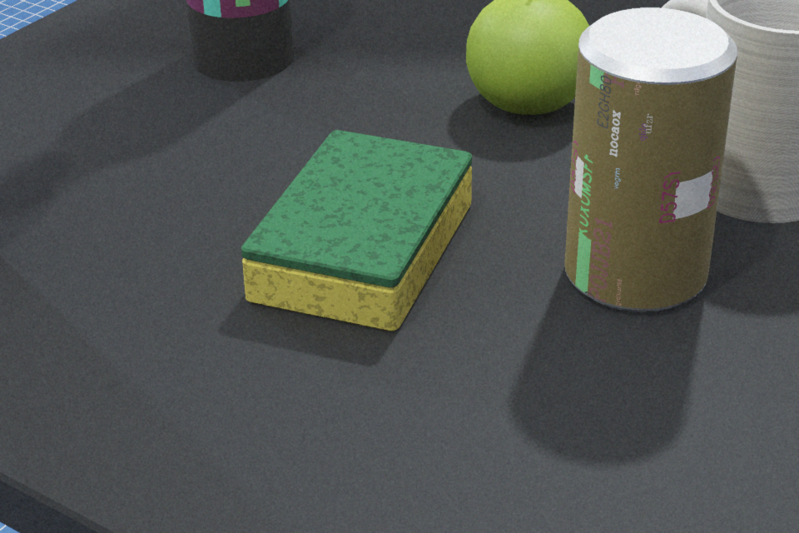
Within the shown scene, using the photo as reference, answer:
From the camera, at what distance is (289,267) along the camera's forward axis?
0.658 metres

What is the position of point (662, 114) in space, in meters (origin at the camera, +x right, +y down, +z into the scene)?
(0.108, -0.062, 0.609)

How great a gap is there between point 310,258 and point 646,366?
0.503 ft

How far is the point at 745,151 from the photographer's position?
2.338ft

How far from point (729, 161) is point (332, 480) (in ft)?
0.878

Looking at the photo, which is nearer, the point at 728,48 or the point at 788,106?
the point at 728,48

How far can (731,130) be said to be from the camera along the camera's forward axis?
2.335 ft

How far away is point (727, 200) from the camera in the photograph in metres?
0.732

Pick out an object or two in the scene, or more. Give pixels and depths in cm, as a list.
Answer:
- mug [759, 107]: 69.7 cm

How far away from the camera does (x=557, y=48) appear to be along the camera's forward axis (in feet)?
2.562

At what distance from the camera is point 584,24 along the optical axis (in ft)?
2.613

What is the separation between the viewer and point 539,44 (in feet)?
2.555

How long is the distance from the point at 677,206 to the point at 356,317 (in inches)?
5.82

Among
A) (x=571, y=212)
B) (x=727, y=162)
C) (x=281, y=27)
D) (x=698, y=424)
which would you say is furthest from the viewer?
(x=281, y=27)

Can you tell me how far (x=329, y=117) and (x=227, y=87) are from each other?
0.229ft

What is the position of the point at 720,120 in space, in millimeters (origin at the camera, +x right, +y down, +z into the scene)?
(134, -61, 624)

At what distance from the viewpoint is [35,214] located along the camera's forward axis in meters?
0.744

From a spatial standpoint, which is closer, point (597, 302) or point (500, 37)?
point (597, 302)
